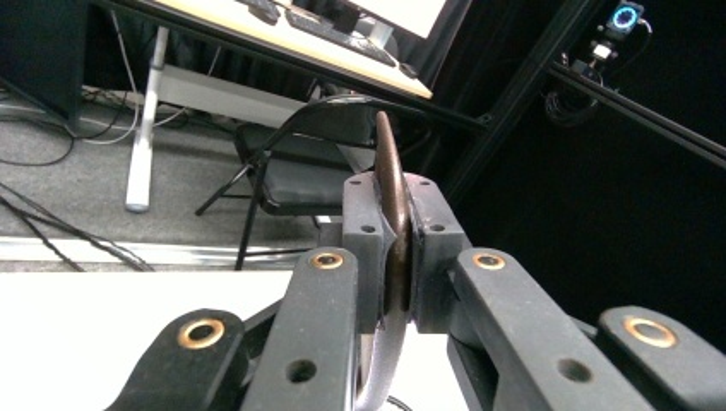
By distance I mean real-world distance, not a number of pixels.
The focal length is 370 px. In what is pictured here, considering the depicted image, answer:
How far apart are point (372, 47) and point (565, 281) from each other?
3.528ft

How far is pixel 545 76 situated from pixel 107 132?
169.0cm

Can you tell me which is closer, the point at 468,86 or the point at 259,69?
the point at 468,86

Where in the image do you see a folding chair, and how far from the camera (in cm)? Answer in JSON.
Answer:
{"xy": [300, 172], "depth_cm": 112.5}

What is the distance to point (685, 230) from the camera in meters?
0.925

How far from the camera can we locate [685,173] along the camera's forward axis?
0.929 m

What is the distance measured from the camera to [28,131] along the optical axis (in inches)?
53.55

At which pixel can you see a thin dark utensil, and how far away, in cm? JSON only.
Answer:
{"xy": [389, 172], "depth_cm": 10.0}

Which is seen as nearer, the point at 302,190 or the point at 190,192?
the point at 302,190

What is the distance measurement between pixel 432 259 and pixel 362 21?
5.451 feet

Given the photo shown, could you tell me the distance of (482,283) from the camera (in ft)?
0.224

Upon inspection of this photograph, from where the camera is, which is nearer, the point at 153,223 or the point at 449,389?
the point at 449,389

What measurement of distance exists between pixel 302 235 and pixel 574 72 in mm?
1137

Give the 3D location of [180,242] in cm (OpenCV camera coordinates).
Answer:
(-62.5, 12.7, 127.2)

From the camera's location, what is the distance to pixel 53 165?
1.291 metres

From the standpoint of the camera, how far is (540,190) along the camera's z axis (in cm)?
125.8

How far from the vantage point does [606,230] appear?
3.536 ft

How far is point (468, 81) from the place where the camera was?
1.235m

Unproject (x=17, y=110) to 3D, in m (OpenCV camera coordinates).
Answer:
(-1.309, -0.361, 1.403)
